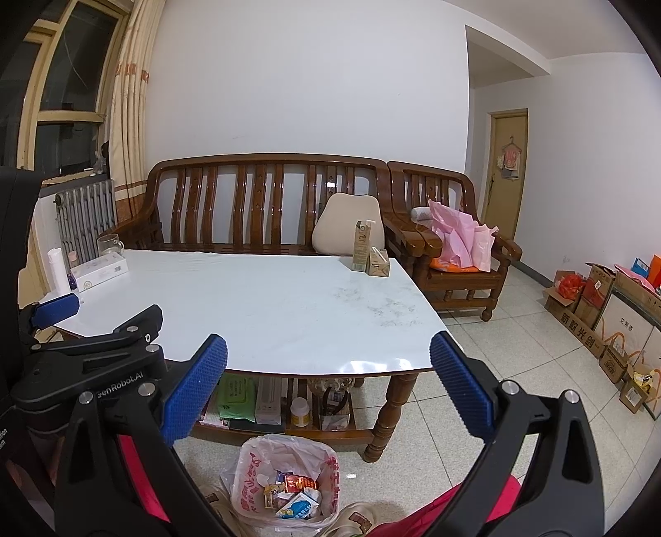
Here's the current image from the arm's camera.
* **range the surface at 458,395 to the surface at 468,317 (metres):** 1.60
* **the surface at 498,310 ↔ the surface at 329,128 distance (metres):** 1.72
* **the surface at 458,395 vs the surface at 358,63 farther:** surface at 358,63
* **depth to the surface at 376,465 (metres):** 0.60
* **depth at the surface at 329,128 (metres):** 1.50
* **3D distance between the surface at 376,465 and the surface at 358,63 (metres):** 2.14
